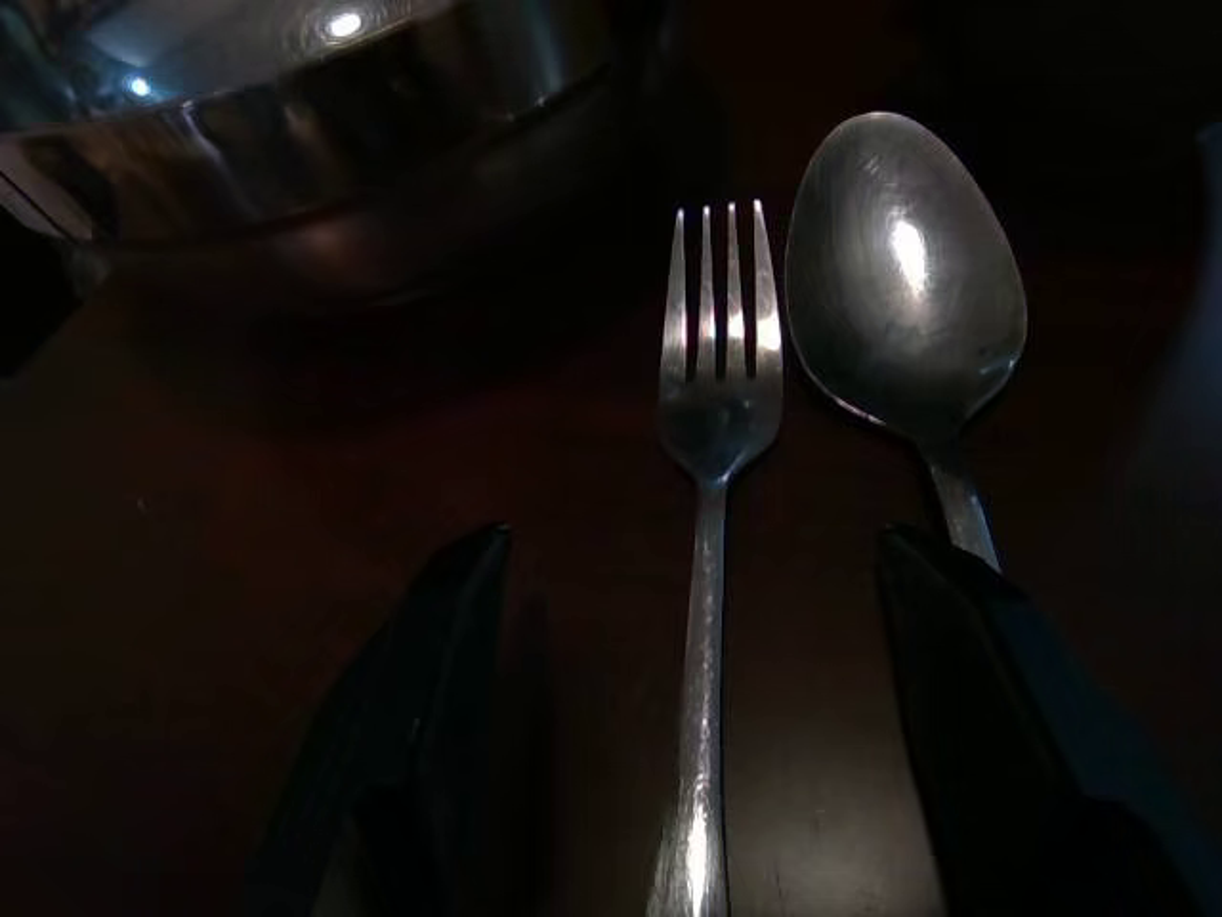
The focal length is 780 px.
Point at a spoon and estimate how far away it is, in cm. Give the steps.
Position in the image: (904, 279)
Opposite edges: (789, 322), (1021, 350)
Span in pixels = sqrt((1021 - 789)^2 + (350 - 322)^2) = 234 px
Physical span: about 3.8 cm
Depth = focal length * physical span / span in pixels = 780 * 3.8 / 234 = 12.7 cm
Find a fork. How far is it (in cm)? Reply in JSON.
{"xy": [713, 411], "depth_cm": 12.2}
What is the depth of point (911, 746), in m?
0.10
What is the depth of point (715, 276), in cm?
15.4
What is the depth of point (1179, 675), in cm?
8.6
